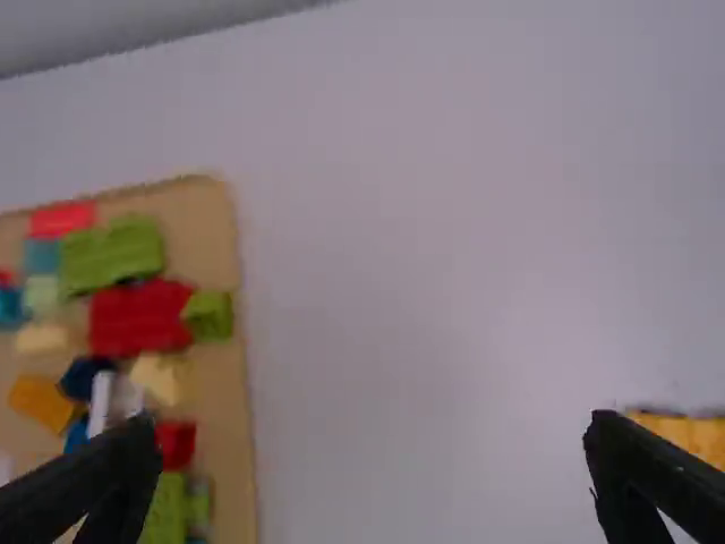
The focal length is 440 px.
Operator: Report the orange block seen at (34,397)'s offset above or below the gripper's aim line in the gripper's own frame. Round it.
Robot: down: 0.19 m
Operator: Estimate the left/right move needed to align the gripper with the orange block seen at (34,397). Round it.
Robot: left: 0.29 m
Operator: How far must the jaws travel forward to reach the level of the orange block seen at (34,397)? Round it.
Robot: 0.22 m
